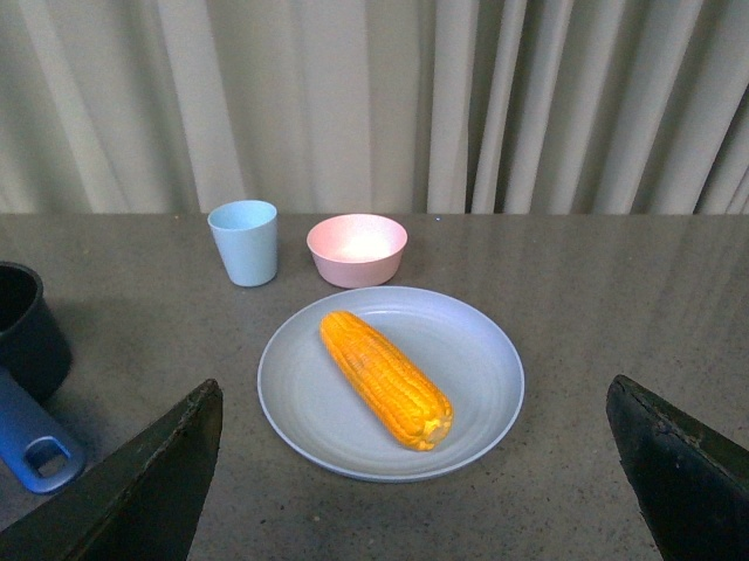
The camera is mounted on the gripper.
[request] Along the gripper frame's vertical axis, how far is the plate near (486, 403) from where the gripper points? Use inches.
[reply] It's 8.5 in down in the gripper's frame.
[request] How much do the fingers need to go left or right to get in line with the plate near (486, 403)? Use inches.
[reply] 3.4 in to the right.
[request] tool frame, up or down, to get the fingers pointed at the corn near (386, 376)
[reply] The gripper should go down.
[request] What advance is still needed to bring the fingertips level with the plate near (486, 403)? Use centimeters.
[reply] It's 21.7 cm.
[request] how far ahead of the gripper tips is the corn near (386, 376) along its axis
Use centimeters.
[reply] The corn near (386, 376): 20.5 cm.
